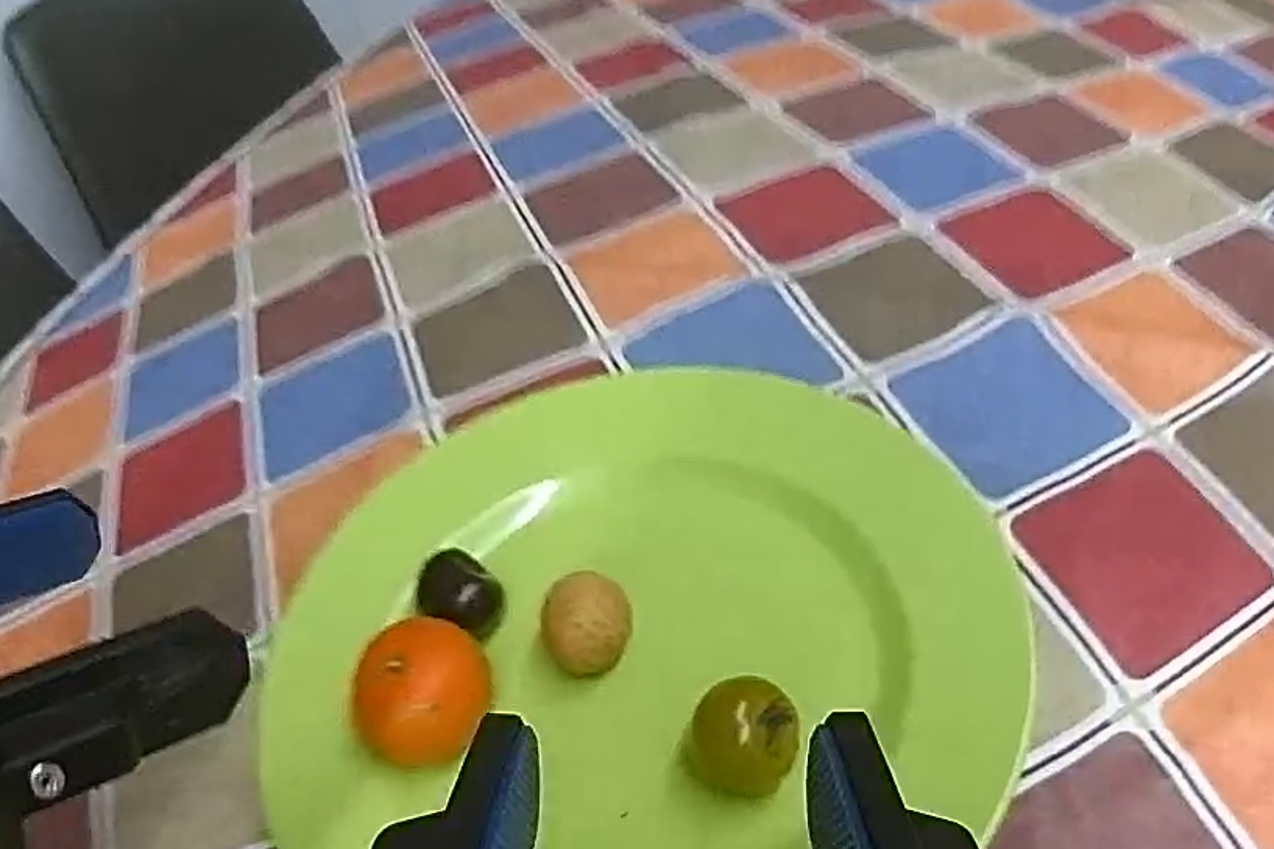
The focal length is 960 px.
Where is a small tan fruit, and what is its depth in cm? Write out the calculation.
Pixel: (583, 621)
Edges: (586, 570), (586, 678)
Size in pixels = 678 − 570 = 108 px
Actual size ≈ 3.0 cm
Distance from the camera = focal length × actual size / size in pixels = 960 × 3.0 / 108 = 26.7 cm
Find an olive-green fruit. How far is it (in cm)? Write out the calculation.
Pixel: (744, 734)
Edges: (725, 797), (763, 680)
Size in pixels = √((763 − 725)² + (797 − 680)²) = 123 px
Actual size ≈ 3.1 cm
Distance from the camera = focal length × actual size / size in pixels = 960 × 3.1 / 123 = 24.2 cm
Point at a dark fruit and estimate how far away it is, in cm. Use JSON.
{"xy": [459, 584], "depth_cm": 27.6}
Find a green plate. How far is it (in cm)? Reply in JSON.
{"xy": [875, 498], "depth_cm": 28.6}
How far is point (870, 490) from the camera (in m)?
0.288
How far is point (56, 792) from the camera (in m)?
0.099
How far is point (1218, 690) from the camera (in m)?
0.237
